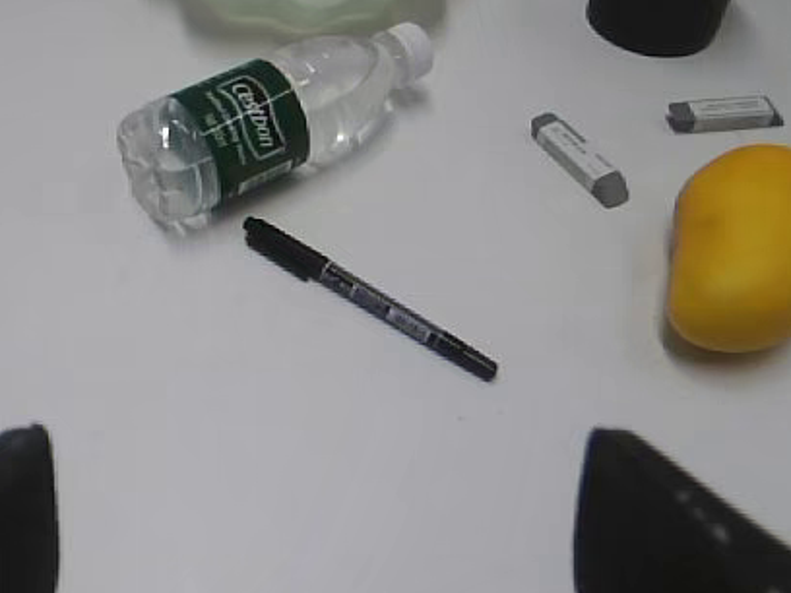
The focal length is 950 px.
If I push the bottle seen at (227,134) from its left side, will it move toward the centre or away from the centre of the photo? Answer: Toward the centre.
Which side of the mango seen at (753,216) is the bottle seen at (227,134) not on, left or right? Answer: Right.
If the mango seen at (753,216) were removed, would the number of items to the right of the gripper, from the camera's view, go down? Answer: Yes.
